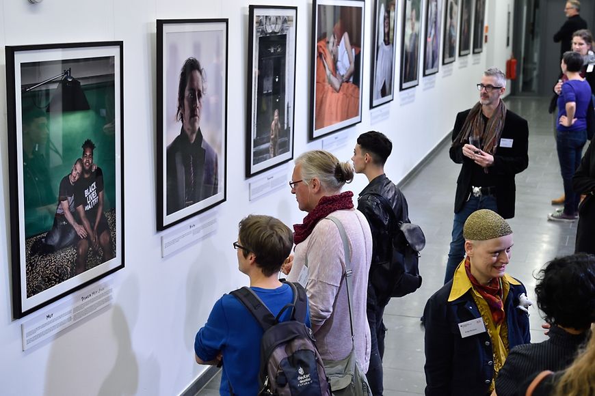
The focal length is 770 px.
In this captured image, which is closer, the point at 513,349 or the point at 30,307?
the point at 513,349

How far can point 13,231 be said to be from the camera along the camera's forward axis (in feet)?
11.3

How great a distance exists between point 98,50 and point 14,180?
0.89 metres

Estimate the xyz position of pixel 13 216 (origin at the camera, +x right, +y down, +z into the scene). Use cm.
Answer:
(-127, 8, 342)

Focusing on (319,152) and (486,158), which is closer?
(319,152)

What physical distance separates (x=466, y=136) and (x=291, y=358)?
12.5 ft

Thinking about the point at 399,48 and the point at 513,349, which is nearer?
the point at 513,349

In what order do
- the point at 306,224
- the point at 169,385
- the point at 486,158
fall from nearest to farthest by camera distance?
the point at 306,224, the point at 169,385, the point at 486,158

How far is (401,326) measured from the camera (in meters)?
7.13

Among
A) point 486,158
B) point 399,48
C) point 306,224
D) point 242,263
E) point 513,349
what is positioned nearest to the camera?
point 513,349

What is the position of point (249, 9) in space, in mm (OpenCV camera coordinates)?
(-365, -1431, 5801)

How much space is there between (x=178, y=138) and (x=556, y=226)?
726cm

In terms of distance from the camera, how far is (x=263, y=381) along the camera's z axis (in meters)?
3.18

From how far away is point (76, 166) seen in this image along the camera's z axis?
382 cm

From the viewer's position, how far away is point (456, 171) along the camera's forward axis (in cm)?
1417

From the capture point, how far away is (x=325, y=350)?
3994mm

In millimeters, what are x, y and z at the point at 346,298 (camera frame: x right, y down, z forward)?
(252, 515, 3943)

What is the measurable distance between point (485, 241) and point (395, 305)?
420cm

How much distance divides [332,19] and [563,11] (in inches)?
832

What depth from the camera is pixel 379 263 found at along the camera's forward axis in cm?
477

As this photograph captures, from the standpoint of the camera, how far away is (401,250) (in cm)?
478

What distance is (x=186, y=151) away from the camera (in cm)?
500

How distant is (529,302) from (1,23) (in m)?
2.67
